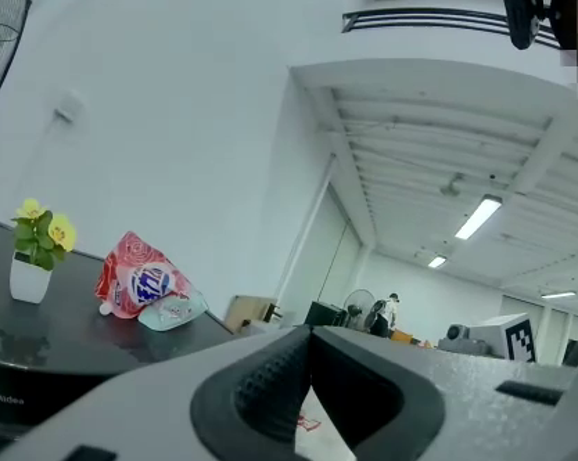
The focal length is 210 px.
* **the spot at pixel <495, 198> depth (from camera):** 1.40 m
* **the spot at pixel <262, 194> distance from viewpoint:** 1.52 m
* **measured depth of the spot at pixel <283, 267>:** 2.06 m
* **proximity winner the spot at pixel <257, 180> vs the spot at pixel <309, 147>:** the spot at pixel <257, 180>
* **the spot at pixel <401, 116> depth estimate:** 1.62 m
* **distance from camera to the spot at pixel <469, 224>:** 1.99 m
